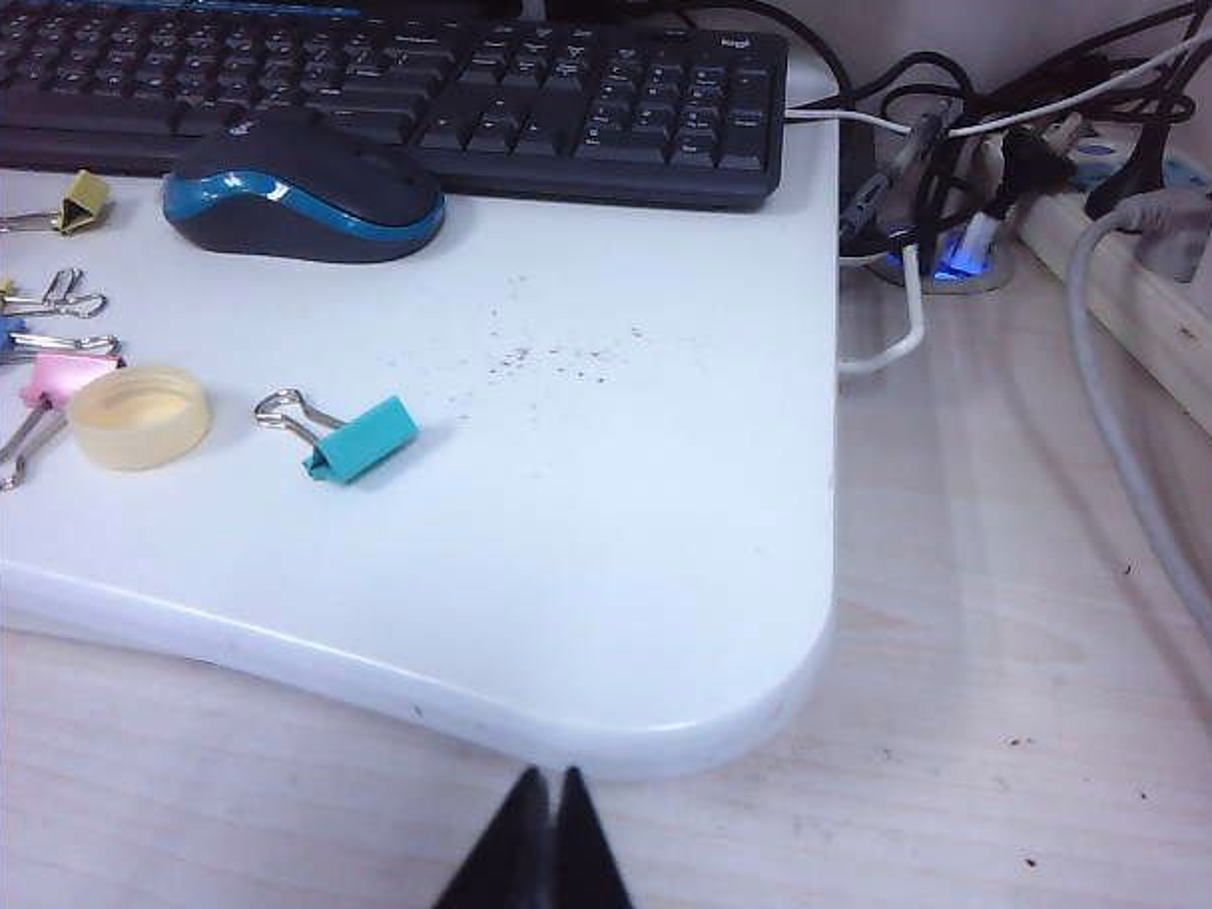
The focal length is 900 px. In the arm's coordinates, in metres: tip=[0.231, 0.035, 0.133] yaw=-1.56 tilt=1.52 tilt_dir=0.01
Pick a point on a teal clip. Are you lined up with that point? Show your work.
Teal clip: at (359, 439)
Where the gripper would land if lowered vertically: below the image
Gap right in the image ≈ -0.065 m
Gap up in the image ≈ 0.130 m
Image right, in the arm's axes = (cos(yaw), sin(yaw)) = (cos(-1.56), sin(-1.56)) = (0.011, -1.000)
Image up, in the arm's axes = (-sin(yaw), cos(yaw)) = (1.000, 0.011)
Move = gap right * image right + gap up * image up = -0.065 * (0.011, -1.000) + 0.130 * (1.000, 0.011) = (0.129, 0.066) m
Target = tip + move = (0.231, 0.035) + (0.129, 0.066) = (0.360, 0.101) m
Distance to move = sqrt(0.129^2 + 0.066^2) = 0.145 m
Lined up (within 0.02 m)? 0.145 >= 0.02, so no
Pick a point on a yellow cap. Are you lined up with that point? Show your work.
Yellow cap: at (138, 413)
Where the gripper would land if lowered vertically: below the image
Gap right in the image ≈ -0.129 m
Gap up in the image ≈ 0.145 m
Image right, in the arm's axes = (cos(yaw), sin(yaw)) = (cos(-1.56), sin(-1.56)) = (0.011, -1.000)
Image up, in the arm's axes = (-sin(yaw), cos(yaw)) = (1.000, 0.011)
Move = gap right * image right + gap up * image up = -0.129 * (0.011, -1.000) + 0.145 * (1.000, 0.011) = (0.144, 0.131) m
Target = tip + move = (0.231, 0.035) + (0.144, 0.131) = (0.375, 0.166) m
Distance to move = sqrt(0.144^2 + 0.131^2) = 0.195 m
Lined up (within 0.02 m)? 0.195 >= 0.02, so no
